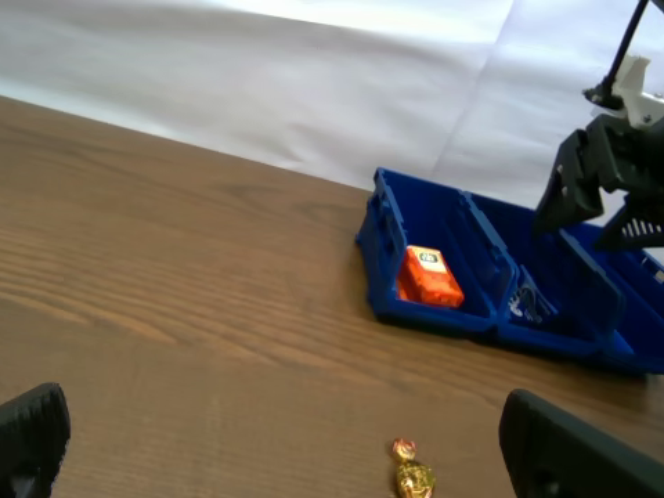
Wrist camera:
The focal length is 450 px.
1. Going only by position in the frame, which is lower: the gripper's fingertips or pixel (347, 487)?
Pixel (347, 487).
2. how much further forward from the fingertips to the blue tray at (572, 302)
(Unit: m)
0.298
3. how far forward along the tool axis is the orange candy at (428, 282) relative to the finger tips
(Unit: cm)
26.8
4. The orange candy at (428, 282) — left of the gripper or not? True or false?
False.
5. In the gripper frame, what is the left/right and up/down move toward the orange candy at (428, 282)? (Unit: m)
0.113 to the right, 0.123 down
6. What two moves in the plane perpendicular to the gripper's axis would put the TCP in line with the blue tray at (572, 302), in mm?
259 to the right, 156 down
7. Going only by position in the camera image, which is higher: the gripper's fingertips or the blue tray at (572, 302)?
The blue tray at (572, 302).
